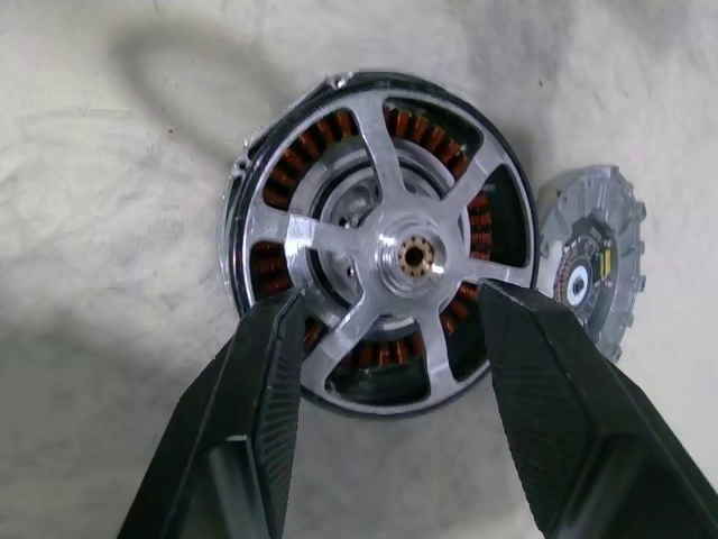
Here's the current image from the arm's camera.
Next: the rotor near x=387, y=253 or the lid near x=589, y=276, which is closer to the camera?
the rotor
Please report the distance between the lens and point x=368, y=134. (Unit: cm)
11.6 centimetres
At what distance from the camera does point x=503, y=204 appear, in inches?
5.4 inches
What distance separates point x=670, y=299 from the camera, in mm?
206 millimetres
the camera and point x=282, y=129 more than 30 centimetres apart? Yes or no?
no
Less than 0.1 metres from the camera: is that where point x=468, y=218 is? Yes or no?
no
